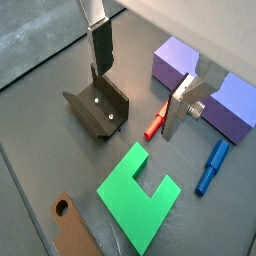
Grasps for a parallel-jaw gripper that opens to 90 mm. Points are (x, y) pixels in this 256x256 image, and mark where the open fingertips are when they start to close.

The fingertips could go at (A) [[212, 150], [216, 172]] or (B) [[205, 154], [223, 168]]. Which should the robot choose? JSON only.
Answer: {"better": "B", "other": "too_narrow"}

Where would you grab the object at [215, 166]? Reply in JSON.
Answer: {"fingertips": [[200, 159], [221, 178]]}

